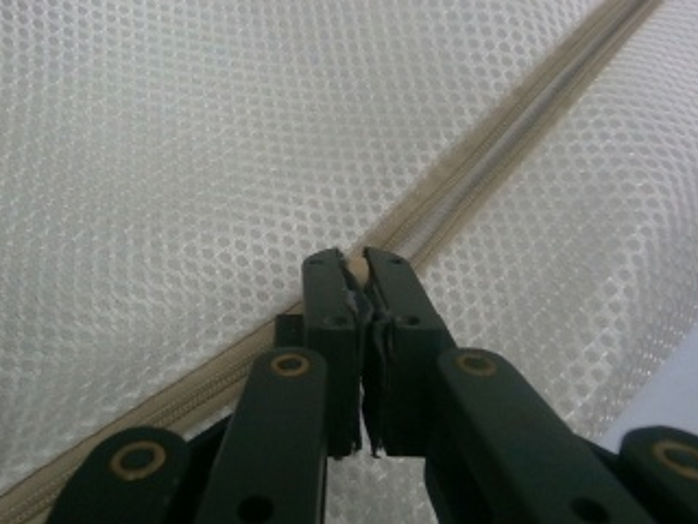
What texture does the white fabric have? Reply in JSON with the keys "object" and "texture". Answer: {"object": "white fabric", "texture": "mesh with small holes"}
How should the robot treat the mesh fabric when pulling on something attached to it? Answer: Pull gently to avoid snagging it.
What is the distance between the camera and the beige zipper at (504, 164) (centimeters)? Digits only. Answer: 13.8
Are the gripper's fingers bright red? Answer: No, they're dark.
